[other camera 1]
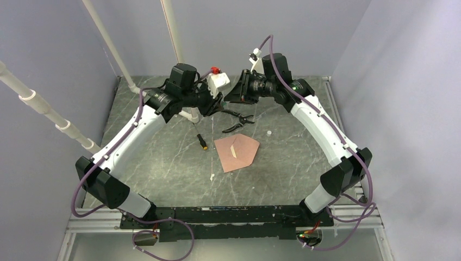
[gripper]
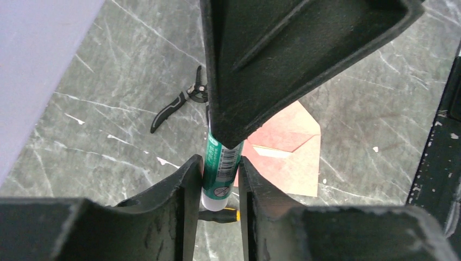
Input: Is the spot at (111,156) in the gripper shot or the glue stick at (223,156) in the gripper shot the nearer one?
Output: I'd say the glue stick at (223,156) in the gripper shot.
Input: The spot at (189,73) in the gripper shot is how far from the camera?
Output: Depth: 0.471 metres.
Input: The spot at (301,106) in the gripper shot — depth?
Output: Depth: 0.424 metres.
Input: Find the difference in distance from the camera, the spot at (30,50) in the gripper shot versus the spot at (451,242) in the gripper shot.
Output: The spot at (30,50) in the gripper shot sits 0.058 metres further back.
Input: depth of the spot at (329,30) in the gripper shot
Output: Approximately 0.076 metres.
